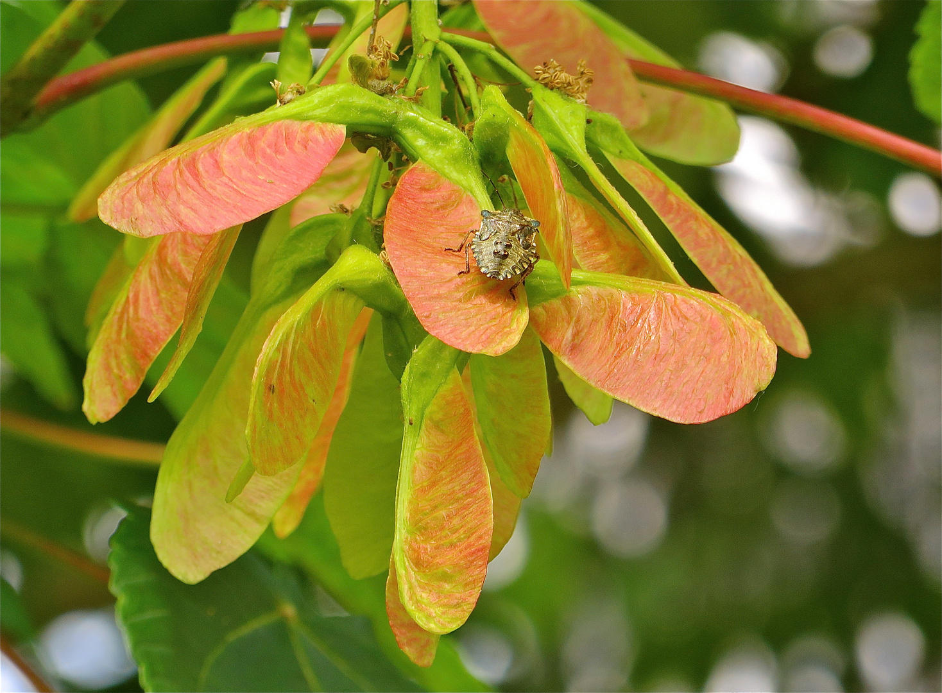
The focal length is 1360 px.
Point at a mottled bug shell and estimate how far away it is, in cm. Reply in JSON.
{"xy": [505, 244], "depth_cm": 13.4}
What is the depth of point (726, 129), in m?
0.20
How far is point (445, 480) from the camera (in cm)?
13.8
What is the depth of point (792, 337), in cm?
15.9
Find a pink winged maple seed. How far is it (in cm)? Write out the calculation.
Pixel: (215, 465)
Endpoints: (190, 584), (253, 312)
Size in the image = sqrt((253 - 190)^2 + (584 - 312)^2) = 279 px
Actual size ≈ 3.2 cm
Distance from the camera = focal length * actual size / size in the image = 1360 * 3.2 / 279 = 15.6 cm
